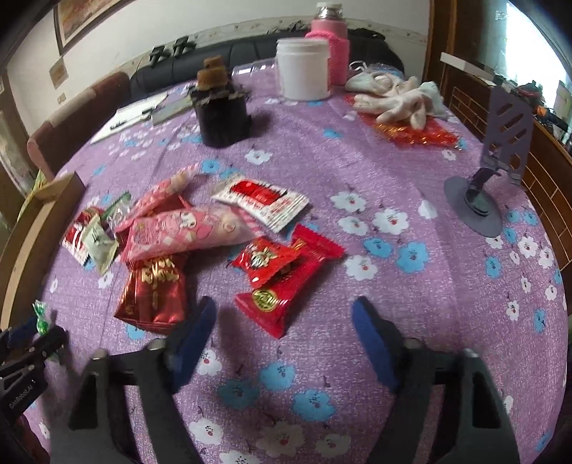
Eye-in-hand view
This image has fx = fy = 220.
**Report the depth value at the point at (x=298, y=77). [metres]**
approx. 0.264 m

**From the point at (x=305, y=187), how far is the point at (x=361, y=106), in metres?**
approx. 0.176 m

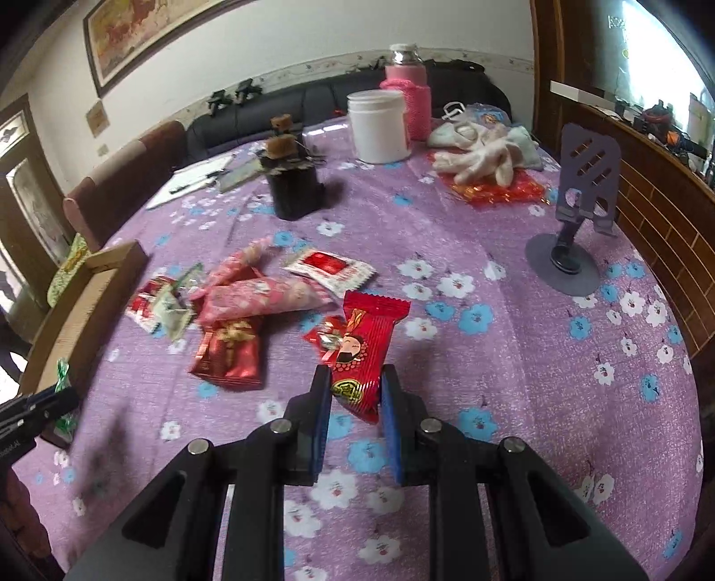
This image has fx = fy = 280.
**Report the depth value at the point at (x=339, y=271). [metres]**
approx. 0.216 m

**From the point at (x=187, y=421), how far is the point at (x=237, y=384), in metres?**
approx. 0.053 m

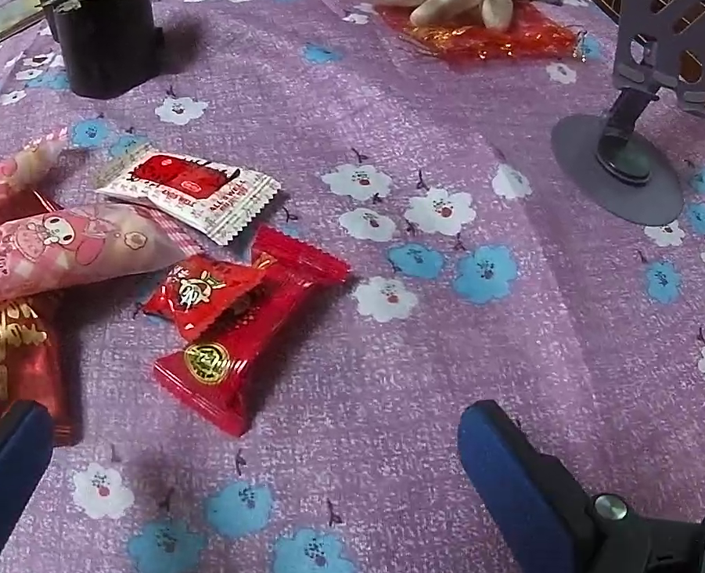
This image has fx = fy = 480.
**Report the depth value at the point at (x=669, y=243). [metres]**
approx. 0.196 m

**From the point at (x=418, y=465), how far is the point at (x=354, y=252), in metres?**
approx. 0.081 m

